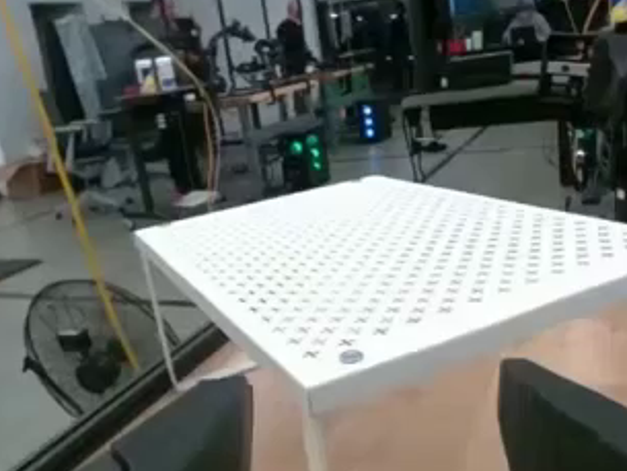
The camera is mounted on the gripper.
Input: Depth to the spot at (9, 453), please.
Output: That's 6.5 feet.
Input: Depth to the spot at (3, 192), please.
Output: That's 14.7 feet.
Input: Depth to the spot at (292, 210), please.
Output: That's 1.6 feet.
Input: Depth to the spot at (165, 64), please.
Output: That's 11.9 feet.
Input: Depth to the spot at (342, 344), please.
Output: That's 0.8 feet.
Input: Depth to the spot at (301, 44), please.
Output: That's 13.8 feet.
